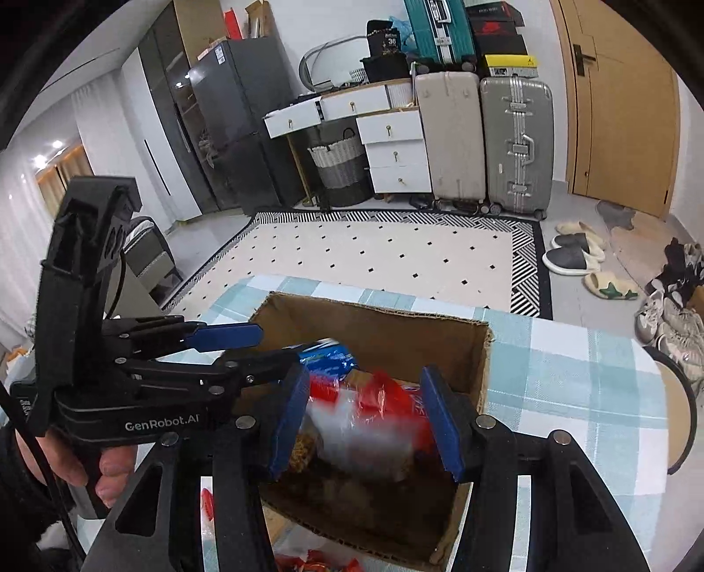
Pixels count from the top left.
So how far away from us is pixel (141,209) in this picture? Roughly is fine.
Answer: 247cm, roughly.
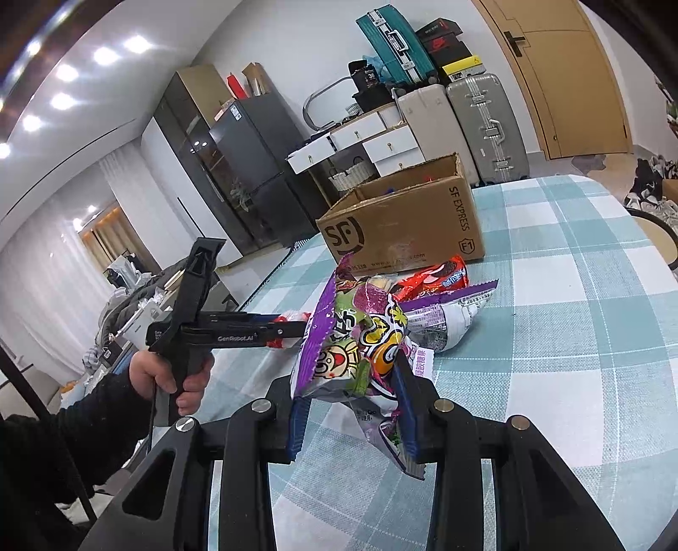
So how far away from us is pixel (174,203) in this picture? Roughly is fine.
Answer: 303cm, roughly.
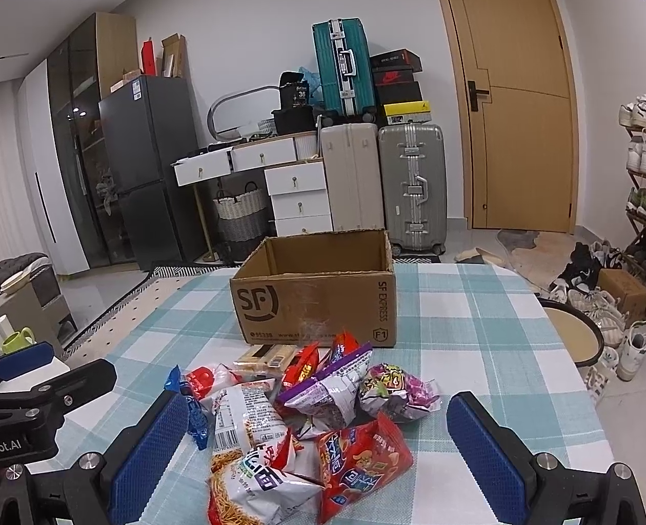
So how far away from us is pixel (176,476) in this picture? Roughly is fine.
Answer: 25cm, roughly.
